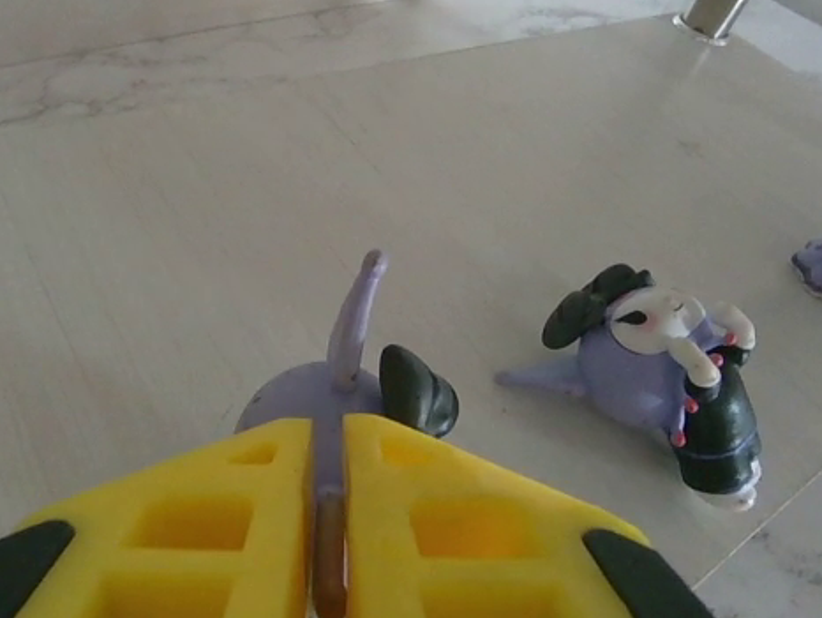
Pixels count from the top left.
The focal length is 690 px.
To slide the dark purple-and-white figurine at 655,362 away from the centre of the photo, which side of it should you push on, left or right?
left
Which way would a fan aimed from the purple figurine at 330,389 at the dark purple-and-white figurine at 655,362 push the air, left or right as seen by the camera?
right
